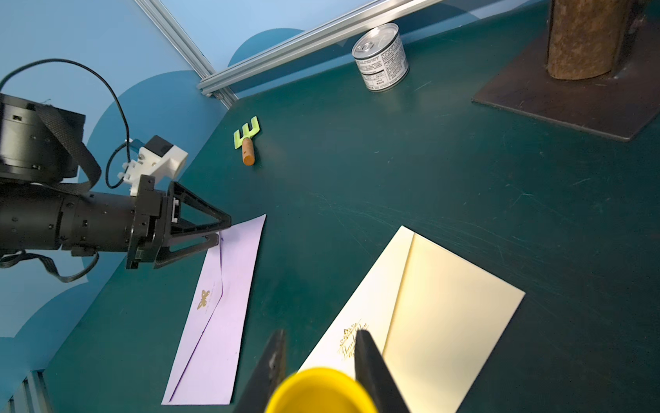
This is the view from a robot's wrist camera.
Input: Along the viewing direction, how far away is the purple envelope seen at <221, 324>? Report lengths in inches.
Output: 13.0 inches or so.
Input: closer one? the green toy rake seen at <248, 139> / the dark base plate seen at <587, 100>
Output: The dark base plate, by the look of it.
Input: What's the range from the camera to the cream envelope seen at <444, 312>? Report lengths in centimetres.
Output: It's roughly 22.8 centimetres from the lens.
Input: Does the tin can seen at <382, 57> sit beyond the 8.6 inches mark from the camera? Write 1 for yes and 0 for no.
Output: 1
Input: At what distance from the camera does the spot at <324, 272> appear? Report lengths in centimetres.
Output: 30.5 centimetres or so.
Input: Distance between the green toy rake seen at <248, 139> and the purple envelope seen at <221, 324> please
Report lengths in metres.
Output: 0.370 metres
